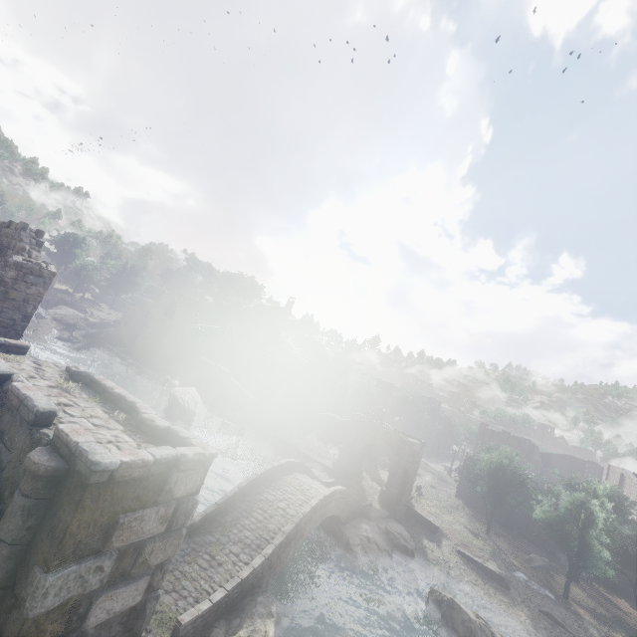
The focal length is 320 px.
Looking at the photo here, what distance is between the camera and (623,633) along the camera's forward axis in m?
23.6

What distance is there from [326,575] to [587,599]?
25.2m

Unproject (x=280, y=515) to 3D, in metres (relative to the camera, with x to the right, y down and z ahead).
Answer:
(-2.04, 10.48, 16.98)

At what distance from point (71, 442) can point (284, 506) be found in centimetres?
1535

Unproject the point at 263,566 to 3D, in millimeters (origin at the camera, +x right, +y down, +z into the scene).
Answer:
(-2440, 10970, 14070)

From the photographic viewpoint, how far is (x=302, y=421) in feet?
156

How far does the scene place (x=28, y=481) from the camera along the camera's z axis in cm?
473

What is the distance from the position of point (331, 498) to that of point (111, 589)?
1576 cm

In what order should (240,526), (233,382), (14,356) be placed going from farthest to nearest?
(233,382)
(240,526)
(14,356)

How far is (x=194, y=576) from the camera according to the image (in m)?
13.1

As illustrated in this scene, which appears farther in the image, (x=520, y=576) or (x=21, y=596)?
(x=520, y=576)

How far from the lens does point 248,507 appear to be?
17188mm

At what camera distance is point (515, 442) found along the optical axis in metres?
68.6

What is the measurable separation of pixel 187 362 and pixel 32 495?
49869mm

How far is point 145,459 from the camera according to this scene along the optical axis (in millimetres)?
5262

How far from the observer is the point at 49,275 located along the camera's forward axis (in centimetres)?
1235

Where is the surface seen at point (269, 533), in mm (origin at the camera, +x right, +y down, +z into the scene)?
(-2445, 10693, 15805)

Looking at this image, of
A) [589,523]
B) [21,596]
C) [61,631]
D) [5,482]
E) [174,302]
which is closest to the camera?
[21,596]

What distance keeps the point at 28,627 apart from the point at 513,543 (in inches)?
1664

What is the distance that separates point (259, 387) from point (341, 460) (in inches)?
928

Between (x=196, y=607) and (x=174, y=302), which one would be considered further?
(x=174, y=302)

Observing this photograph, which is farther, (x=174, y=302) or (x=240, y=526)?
(x=174, y=302)

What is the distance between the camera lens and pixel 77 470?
4715 mm
